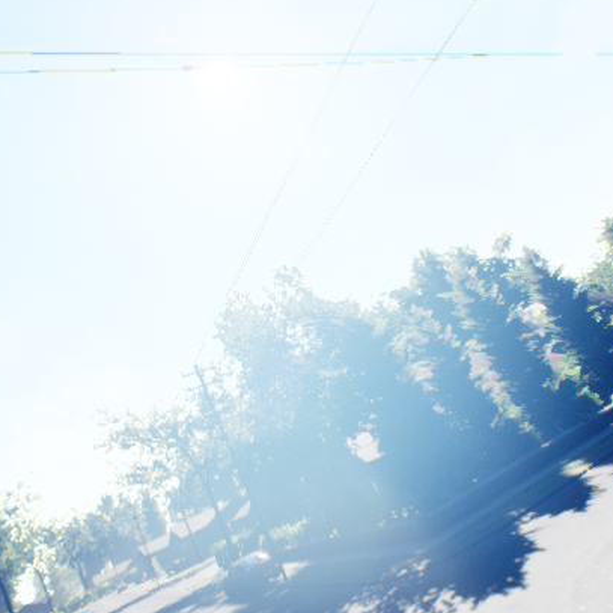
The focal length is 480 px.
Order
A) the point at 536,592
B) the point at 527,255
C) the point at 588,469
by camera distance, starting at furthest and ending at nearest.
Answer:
the point at 527,255 → the point at 588,469 → the point at 536,592

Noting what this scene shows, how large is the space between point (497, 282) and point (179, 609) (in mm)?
66299

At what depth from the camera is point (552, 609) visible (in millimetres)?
9067

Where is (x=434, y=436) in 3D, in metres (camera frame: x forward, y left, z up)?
(21.55, -5.40, -5.75)

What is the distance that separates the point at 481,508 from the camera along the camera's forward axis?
19.6 metres

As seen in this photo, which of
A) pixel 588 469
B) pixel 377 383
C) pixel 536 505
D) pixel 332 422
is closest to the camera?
pixel 536 505

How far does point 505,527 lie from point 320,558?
40.8 ft

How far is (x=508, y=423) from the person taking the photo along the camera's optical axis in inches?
917

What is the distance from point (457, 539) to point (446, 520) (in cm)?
277

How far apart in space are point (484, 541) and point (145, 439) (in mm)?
38170

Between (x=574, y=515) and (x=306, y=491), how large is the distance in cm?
3387

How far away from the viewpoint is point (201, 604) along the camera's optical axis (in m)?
28.2

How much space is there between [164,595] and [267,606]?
31.1 m

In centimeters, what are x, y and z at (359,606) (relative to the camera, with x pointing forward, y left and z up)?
(1415, -148, -894)

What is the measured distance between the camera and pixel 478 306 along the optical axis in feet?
90.0

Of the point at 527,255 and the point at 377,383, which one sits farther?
the point at 527,255

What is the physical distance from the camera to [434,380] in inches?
974

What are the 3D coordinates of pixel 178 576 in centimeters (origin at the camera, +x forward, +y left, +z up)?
(6233, 1765, -3699)

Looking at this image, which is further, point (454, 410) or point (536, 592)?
point (454, 410)

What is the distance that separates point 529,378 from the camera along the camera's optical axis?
25942 mm

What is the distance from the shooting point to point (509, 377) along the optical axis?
26349 mm

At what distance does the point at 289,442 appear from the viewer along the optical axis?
24.0 meters
